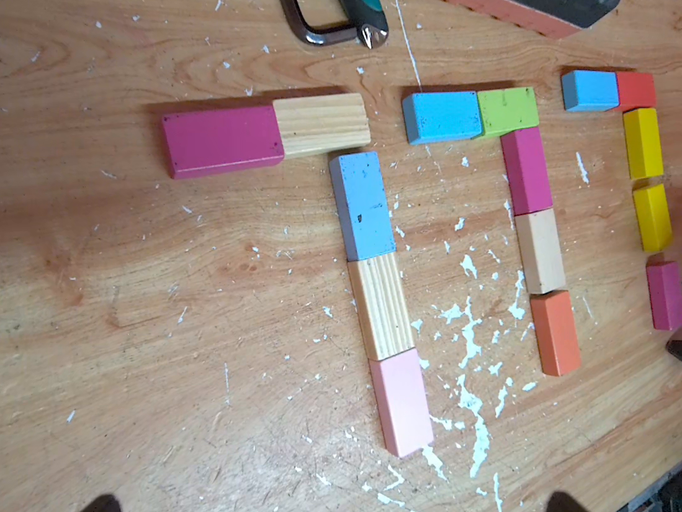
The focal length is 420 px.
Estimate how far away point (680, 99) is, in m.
0.447
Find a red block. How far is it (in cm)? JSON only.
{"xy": [638, 90], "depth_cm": 39.9}
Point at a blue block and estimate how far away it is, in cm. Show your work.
Position in the image: (360, 199)
Opposite edges: (337, 210), (386, 200)
Span in pixels = sqrt((386 - 337)**2 + (210 - 200)**2) = 50 px
Physical span ~ 3.1 cm
Depth = focal length * physical span / span in pixels = 420 * 3.1 / 50 = 26.0 cm
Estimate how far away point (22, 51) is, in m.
0.194
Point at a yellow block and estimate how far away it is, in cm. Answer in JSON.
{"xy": [642, 133], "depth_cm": 39.3}
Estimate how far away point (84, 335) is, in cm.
20.2
